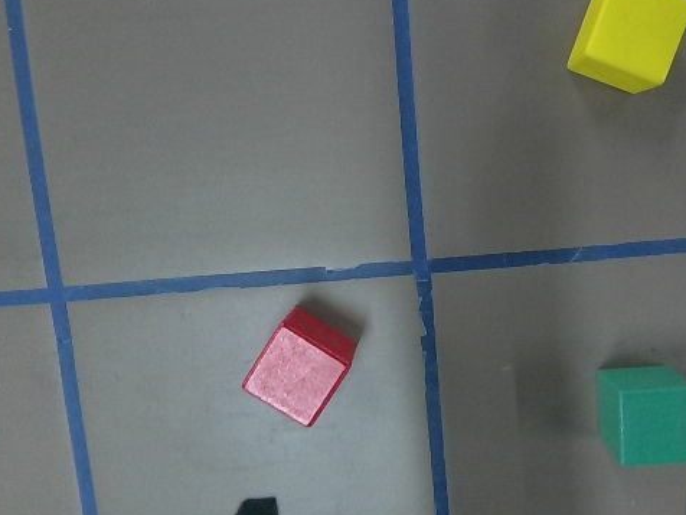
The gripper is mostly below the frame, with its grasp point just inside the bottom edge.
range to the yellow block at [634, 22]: 37.6 centimeters
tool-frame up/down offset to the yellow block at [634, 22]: up 17.1 centimeters
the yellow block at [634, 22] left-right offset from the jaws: right 10.3 centimeters
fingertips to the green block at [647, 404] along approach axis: 24.2 centimeters
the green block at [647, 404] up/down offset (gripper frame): down 5.2 centimeters
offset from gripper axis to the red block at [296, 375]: left 9.1 centimeters, down 3.2 centimeters
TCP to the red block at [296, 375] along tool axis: 23.2 centimeters
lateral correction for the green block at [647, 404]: right
